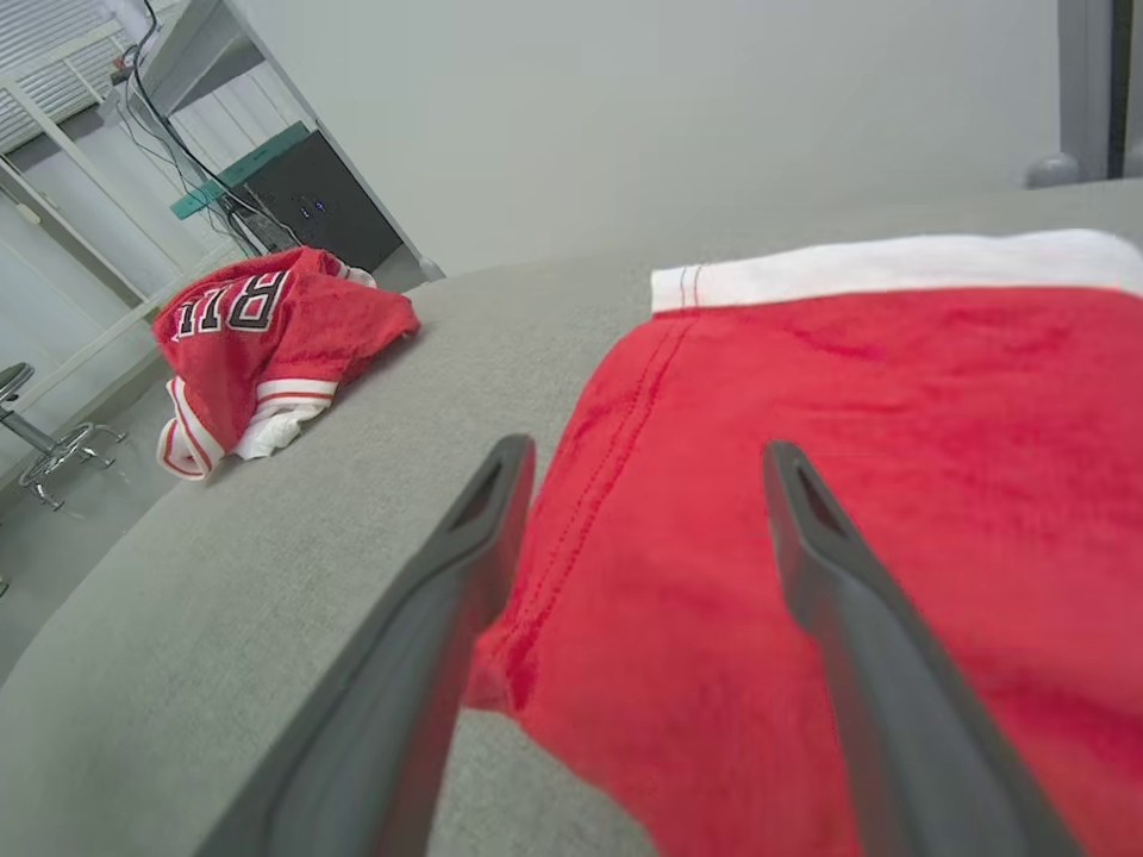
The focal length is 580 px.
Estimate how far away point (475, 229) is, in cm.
92.6
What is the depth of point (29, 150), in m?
2.085
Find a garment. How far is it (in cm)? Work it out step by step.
Pixel: (274, 329)
Edges: (197, 281), (315, 415)
Span in pixels = √((315 − 197)² + (415 − 281)²) = 179 px
True span ≈ 12.0 cm
Depth = focal length × true span ÷ span in pixels = 580 × 12.0 ÷ 179 = 38.9 cm
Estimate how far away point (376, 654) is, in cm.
6.5
